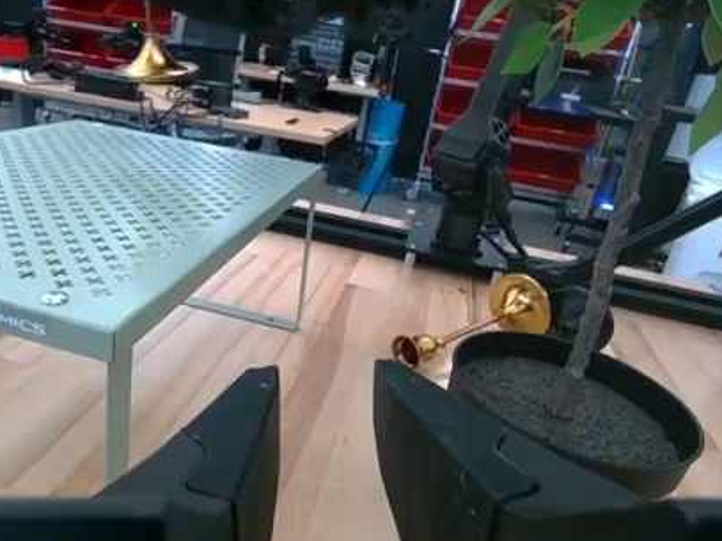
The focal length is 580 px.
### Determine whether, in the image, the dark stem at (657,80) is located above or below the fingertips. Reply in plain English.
The dark stem at (657,80) appears above the fingertips in the image.

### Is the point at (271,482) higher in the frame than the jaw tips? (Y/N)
N.

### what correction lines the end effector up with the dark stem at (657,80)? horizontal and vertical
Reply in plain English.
That's 5.8 inches right and 2.2 inches up.

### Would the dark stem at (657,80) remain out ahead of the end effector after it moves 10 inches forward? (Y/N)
N

